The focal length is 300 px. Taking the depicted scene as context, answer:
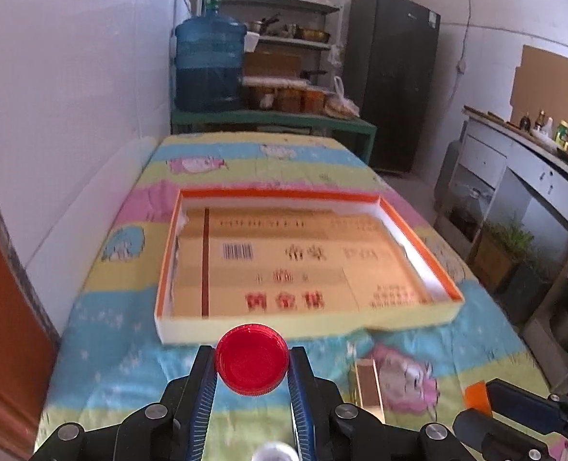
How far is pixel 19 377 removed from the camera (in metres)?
0.132

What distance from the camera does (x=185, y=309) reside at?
0.253m

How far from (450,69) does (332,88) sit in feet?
3.430

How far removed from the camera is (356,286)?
312 millimetres

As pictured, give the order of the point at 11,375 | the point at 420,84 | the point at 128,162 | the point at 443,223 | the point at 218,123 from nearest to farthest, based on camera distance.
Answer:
1. the point at 11,375
2. the point at 128,162
3. the point at 218,123
4. the point at 443,223
5. the point at 420,84

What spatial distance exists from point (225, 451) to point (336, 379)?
0.102 metres

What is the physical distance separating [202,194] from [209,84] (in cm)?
81.6

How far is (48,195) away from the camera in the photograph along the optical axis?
205 mm

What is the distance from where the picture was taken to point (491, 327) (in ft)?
0.948

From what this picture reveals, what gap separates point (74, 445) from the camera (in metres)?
0.048

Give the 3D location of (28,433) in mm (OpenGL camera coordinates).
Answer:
(-205, -155, -128)

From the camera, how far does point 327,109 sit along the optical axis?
3.875ft

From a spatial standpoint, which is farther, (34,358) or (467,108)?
(467,108)

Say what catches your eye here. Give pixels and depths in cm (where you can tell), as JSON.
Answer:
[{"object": "water jug", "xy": [209, 64]}, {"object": "gold box", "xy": [368, 381], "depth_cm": 19.9}, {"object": "shallow orange-rimmed box", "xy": [308, 321], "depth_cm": 23.1}, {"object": "red lid", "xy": [251, 360], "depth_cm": 11.3}, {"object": "counter", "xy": [549, 179]}]

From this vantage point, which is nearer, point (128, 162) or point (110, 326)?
point (110, 326)

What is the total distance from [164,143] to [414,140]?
84.29 inches

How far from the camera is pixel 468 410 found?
10.6 centimetres

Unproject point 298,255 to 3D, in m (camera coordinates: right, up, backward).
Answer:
(0.017, -0.028, -0.336)
